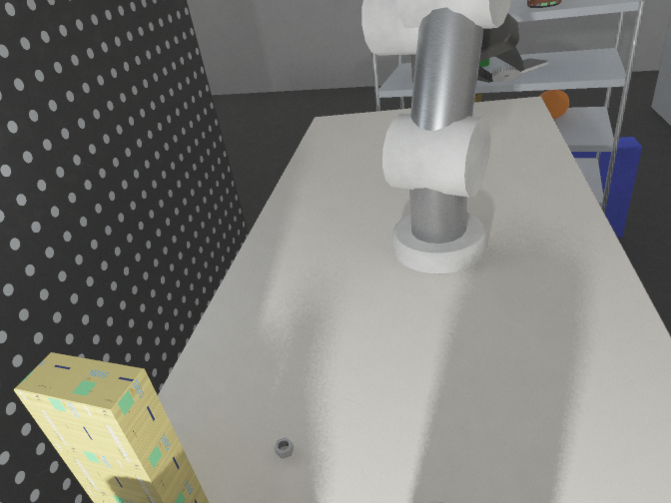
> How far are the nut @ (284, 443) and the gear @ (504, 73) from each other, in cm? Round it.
68 centimetres
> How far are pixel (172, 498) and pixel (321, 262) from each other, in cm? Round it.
41 centimetres
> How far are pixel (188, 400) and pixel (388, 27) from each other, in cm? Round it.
51 centimetres
